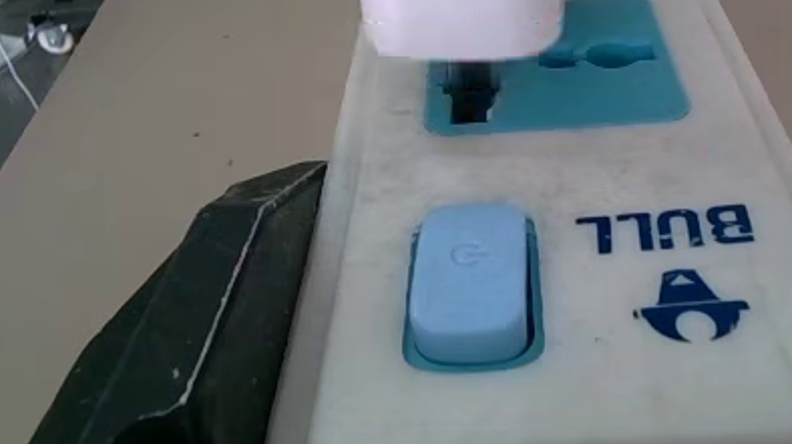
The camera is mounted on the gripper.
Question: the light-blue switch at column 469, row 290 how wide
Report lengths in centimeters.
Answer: ~1.1 centimeters.

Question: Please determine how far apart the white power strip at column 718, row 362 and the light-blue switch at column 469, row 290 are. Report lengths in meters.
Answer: ~0.022 meters.

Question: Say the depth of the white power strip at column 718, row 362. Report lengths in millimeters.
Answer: ~67 millimeters.

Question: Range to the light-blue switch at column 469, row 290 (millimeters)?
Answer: ~72 millimeters.

